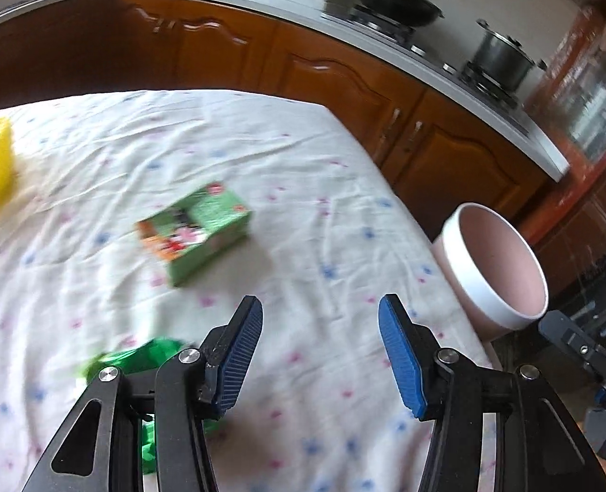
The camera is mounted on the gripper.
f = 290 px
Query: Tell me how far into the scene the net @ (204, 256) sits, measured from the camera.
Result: This photo doesn't show any net.
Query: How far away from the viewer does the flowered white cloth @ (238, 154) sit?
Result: Measured from the camera, the flowered white cloth @ (238, 154) is 30.9cm away.
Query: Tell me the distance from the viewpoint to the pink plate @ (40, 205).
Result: I can't answer that: there isn't a pink plate in the photo.
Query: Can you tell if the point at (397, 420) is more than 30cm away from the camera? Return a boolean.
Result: False
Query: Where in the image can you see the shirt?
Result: I don't see the shirt anywhere in the frame.
